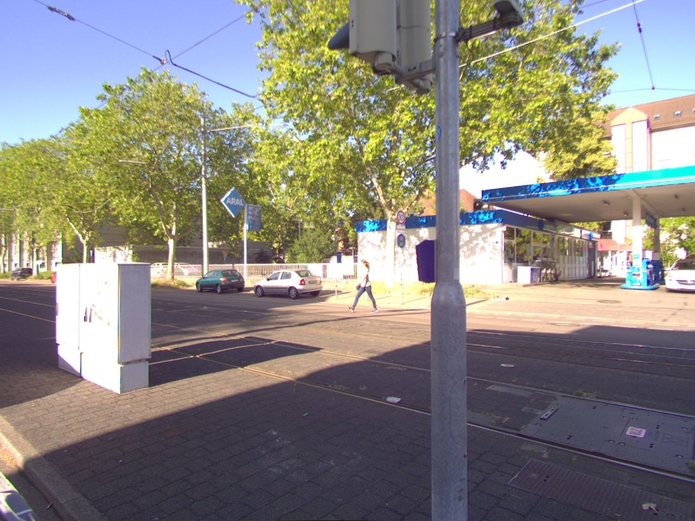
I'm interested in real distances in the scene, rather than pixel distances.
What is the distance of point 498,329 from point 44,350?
857 centimetres

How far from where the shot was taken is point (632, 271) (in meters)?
42.9

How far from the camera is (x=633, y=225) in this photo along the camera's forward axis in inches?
1986

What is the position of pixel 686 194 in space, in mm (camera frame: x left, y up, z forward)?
(-16616, 3134, 21841)

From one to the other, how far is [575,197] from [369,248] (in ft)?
39.4

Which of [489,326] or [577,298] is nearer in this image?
[489,326]

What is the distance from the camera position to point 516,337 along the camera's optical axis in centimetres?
819

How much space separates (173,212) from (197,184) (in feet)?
10.4

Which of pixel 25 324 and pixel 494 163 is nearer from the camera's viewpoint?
pixel 25 324

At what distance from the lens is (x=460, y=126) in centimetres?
194

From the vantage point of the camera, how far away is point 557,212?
92.1ft

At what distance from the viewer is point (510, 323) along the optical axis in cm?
1073

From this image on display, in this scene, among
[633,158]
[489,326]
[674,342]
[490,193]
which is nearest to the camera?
[674,342]

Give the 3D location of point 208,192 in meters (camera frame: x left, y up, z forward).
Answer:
(11.73, 5.54, 36.06)

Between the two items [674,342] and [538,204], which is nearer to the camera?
[674,342]

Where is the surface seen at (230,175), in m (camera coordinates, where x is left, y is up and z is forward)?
(9.48, 6.66, 34.58)

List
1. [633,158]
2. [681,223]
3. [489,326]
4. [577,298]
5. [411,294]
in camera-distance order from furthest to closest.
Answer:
1. [633,158]
2. [681,223]
3. [411,294]
4. [577,298]
5. [489,326]

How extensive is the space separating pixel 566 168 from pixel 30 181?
57.0 m

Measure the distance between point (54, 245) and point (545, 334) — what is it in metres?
59.4

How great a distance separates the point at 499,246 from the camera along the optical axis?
75.7 ft

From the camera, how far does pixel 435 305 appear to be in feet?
56.3

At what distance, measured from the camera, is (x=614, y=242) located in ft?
163

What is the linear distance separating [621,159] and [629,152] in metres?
1.02
